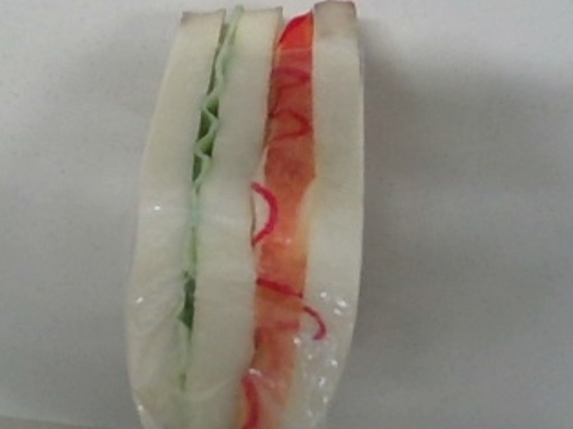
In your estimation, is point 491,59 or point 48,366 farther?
point 48,366

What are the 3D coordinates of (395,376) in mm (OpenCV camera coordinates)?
(39, 59, 254)

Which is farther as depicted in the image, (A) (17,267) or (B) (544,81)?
(A) (17,267)

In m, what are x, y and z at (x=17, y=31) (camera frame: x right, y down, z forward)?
(-0.080, -0.054, 0.210)

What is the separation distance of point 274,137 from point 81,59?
9.7 cm

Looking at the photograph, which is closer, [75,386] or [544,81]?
[544,81]

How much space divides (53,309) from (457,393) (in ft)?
0.482

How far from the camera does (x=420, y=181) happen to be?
0.742 ft

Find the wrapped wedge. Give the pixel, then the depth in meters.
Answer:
[252,278], 0.126 meters

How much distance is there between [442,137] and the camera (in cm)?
22.1

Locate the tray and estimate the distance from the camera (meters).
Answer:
(572, 150), 0.222 meters

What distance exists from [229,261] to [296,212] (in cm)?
1.6

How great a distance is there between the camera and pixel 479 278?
23.9cm

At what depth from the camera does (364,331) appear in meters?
0.246

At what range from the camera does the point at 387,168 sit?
0.737ft

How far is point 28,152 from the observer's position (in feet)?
0.733

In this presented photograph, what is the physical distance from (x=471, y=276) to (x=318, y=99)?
11.4 centimetres

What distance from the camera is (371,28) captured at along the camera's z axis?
8.22 inches

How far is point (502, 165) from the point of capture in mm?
224
